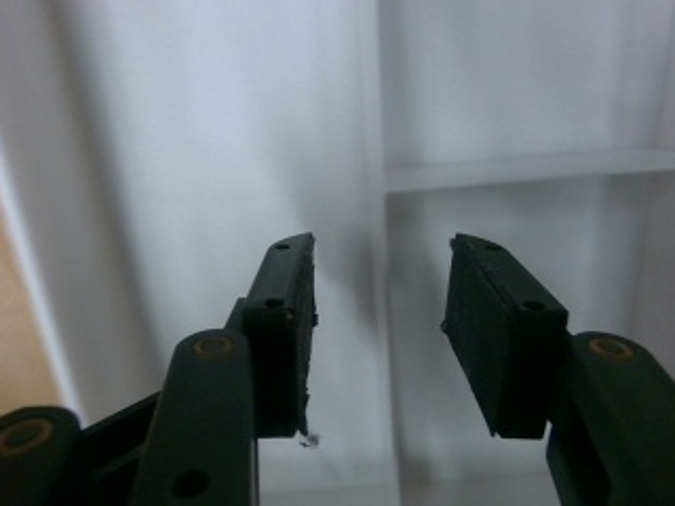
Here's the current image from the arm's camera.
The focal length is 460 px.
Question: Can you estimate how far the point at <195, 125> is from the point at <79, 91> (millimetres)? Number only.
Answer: 29

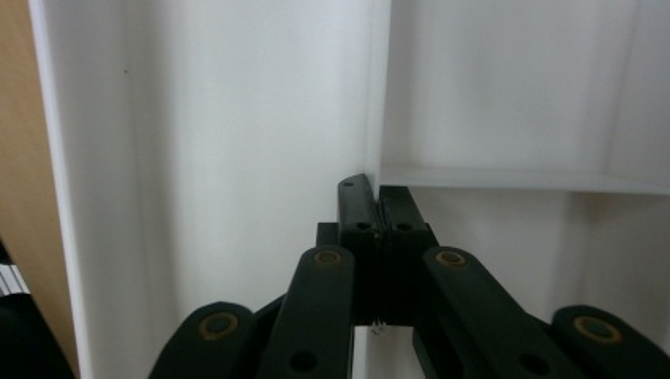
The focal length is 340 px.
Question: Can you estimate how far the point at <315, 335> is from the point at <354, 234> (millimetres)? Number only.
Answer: 33

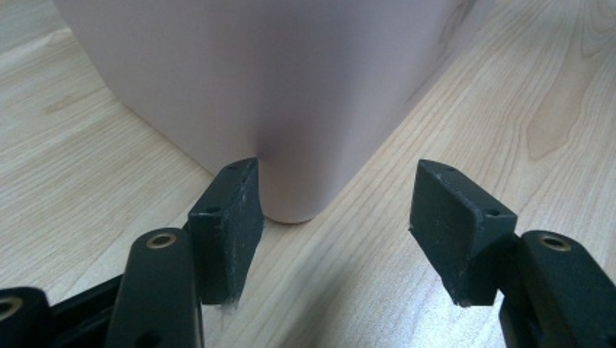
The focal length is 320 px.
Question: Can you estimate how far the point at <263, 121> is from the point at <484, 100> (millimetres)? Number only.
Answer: 172

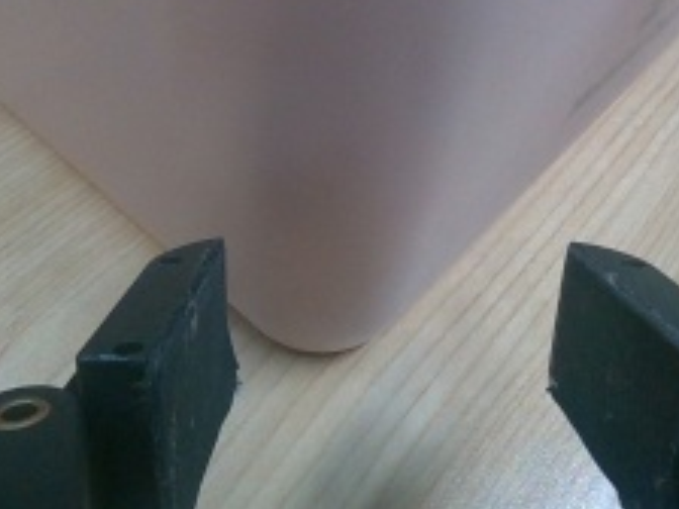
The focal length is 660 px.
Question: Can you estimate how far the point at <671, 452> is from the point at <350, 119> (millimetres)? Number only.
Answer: 58

